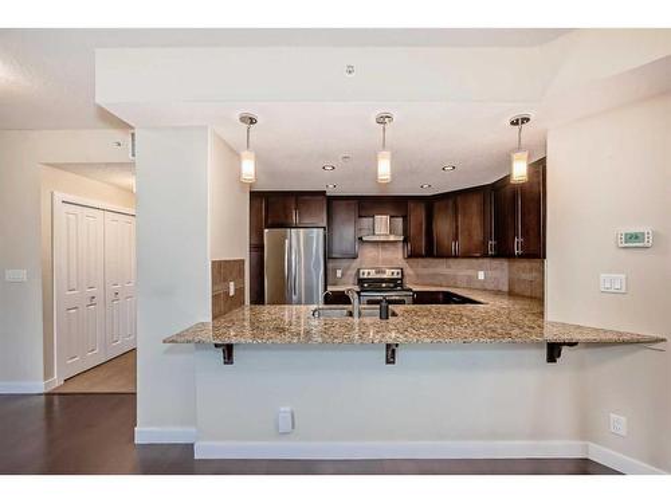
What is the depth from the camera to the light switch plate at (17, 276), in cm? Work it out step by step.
Opposite edges: (4, 275), (27, 275)
Real size parallel to the image plane ≈ 21.8 cm
Apparent size = 27 - 4 = 23 px
Focal length ≈ 350 px
Distance = focal length · real size / apparent size = 350 · 21.8 / 23 = 331.7 cm
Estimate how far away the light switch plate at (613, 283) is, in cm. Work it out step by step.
Opposite edges: (599, 283), (626, 283)
Real size parallel to the image plane ≈ 15.9 cm
Apparent size = 626 - 599 = 27 px
Distance = focal length · real size / apparent size = 350 · 15.9 / 27 = 206.1 cm
